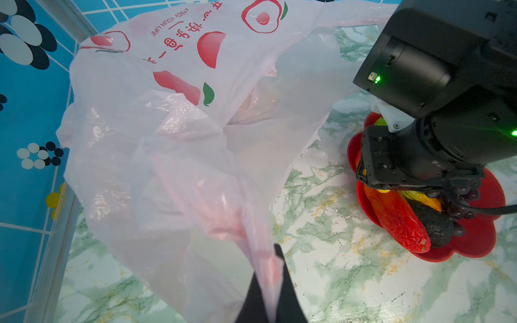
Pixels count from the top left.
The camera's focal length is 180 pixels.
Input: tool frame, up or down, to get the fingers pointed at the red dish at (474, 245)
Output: down
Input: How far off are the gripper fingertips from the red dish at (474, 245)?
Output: 0.364 m
